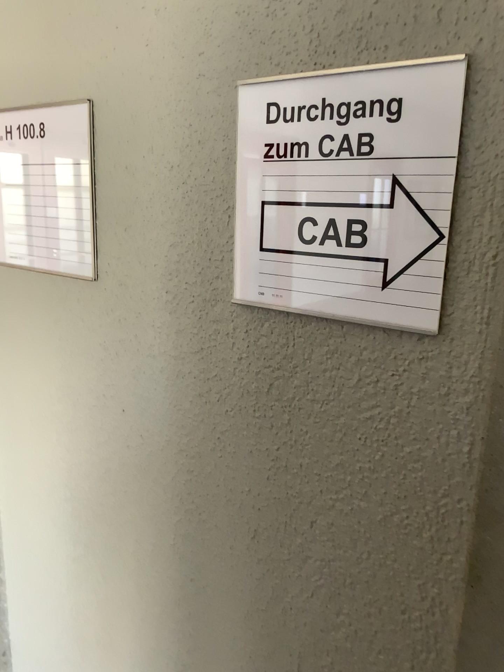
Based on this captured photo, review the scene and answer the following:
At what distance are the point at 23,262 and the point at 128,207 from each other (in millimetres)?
229

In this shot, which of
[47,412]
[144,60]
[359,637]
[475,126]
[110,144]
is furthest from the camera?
[47,412]

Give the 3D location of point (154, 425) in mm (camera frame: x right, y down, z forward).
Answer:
(-118, 118, 688)

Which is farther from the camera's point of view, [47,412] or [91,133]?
[47,412]

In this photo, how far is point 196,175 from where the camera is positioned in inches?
23.4

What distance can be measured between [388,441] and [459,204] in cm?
21

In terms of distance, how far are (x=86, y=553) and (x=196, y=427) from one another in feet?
1.08

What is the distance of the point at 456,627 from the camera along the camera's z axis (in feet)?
1.58

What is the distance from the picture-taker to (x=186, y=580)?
0.70 metres

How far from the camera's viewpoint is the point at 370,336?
19.9 inches

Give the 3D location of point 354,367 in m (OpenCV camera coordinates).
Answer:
(0.10, 0.04, 0.52)

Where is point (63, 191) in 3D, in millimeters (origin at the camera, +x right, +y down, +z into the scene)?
(-240, -175, 719)

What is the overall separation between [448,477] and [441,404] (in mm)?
64

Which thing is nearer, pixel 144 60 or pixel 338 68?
pixel 338 68

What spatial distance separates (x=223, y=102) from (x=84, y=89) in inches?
8.5

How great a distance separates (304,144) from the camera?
1.68 feet

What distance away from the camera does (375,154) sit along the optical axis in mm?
474

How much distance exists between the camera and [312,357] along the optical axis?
55 centimetres

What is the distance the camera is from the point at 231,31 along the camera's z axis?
1.78 feet

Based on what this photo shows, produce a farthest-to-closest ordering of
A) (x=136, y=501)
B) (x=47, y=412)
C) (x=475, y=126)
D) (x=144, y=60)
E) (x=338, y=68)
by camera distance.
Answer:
(x=47, y=412), (x=136, y=501), (x=144, y=60), (x=338, y=68), (x=475, y=126)

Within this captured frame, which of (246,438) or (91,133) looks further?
(91,133)

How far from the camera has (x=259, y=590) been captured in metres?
0.63

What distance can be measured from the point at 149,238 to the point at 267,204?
0.17 metres
